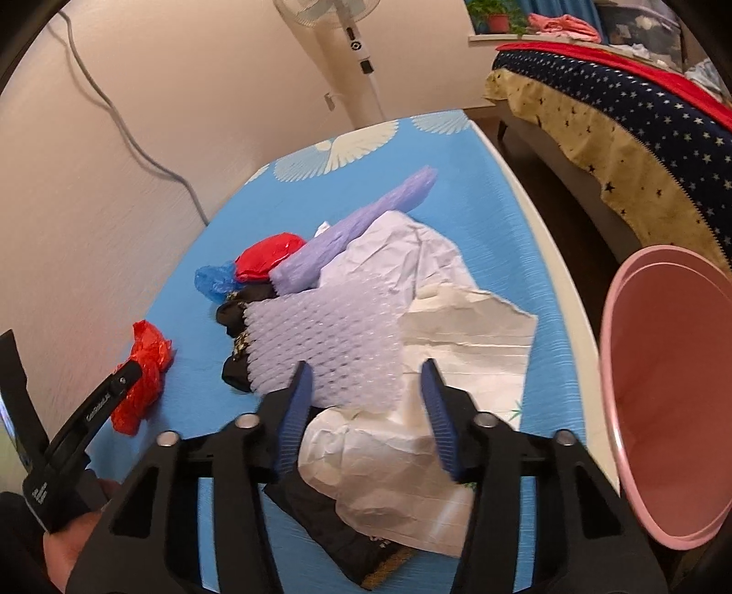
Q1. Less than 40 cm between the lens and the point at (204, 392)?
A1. yes

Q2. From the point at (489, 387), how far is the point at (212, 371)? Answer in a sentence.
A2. The segment joining the point at (489, 387) and the point at (212, 371) has a length of 21.7 cm.

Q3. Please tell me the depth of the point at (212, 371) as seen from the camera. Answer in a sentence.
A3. The distance between the lens and the point at (212, 371) is 21.6 cm.

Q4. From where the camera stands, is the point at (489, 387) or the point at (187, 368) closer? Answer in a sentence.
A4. Between the point at (187, 368) and the point at (489, 387), the nearer to the camera turns out to be the point at (489, 387).

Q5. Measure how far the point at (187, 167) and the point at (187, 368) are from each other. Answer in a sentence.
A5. Going straight from the point at (187, 167) to the point at (187, 368) covers 36.4 cm.

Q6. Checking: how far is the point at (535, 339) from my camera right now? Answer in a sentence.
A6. Looking through the camera, the point at (535, 339) is about 13.6 cm away.

